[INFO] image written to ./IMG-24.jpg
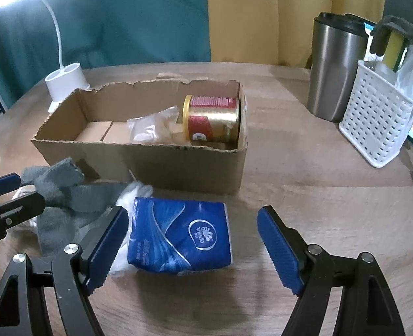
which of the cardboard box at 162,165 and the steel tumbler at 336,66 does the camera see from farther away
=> The steel tumbler.
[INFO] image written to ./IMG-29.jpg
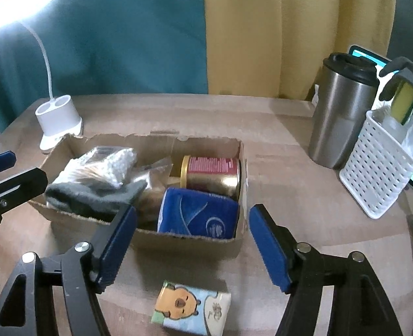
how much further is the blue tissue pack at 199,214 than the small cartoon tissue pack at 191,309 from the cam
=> Approx. 0.044 m.
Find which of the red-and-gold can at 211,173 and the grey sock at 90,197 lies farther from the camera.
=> The red-and-gold can.
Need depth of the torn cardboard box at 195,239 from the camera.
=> Approx. 0.151 m.
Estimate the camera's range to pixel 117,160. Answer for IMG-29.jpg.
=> Approx. 0.217 m.
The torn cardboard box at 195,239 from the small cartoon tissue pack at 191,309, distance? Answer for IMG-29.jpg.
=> Approx. 0.070 m.
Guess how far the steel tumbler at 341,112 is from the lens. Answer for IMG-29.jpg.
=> Approx. 0.216 m.
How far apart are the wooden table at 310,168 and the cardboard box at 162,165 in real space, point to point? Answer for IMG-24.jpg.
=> Approx. 0.174 m.
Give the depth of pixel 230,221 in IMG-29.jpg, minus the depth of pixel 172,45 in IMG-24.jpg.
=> -0.230 m.
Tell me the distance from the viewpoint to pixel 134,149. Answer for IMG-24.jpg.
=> Approx. 0.166 m.
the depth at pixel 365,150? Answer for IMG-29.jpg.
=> Approx. 0.204 m.
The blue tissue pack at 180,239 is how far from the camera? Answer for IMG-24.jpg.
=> Approx. 0.138 m.
